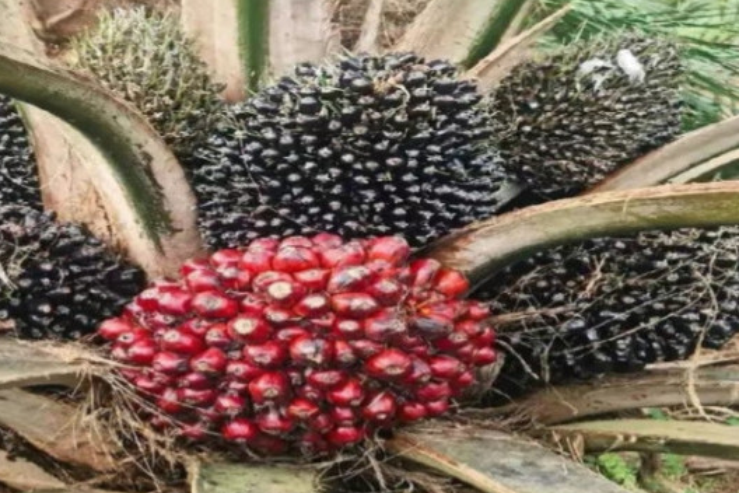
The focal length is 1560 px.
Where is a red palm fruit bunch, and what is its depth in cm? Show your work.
Pixel: (301, 343)
Endpoints: (116, 357), (491, 329)
Size in the image = √((491 − 116)² + (357 − 329)²) = 376 px
Actual size ≈ 38.0 cm
Depth = focal length × actual size / size in the image = 1560 × 38.0 / 376 = 157.7 cm
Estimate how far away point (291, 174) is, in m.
1.665
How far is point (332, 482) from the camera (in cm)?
167.8
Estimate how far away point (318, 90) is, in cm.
166.5
